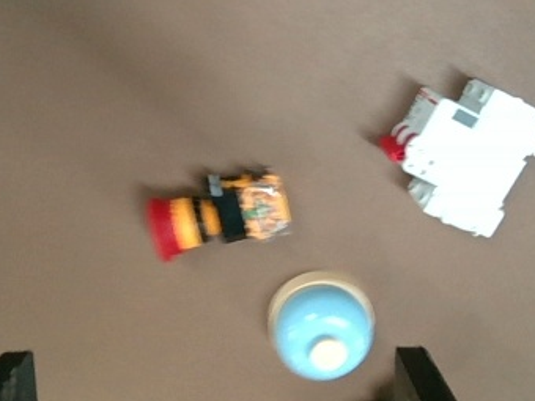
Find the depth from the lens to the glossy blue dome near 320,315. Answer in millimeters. 354
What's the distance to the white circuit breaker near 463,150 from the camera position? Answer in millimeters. 327
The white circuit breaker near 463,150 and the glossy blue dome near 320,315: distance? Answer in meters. 0.125
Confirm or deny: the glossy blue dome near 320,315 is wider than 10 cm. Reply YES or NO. NO.
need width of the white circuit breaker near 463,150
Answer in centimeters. 6.8
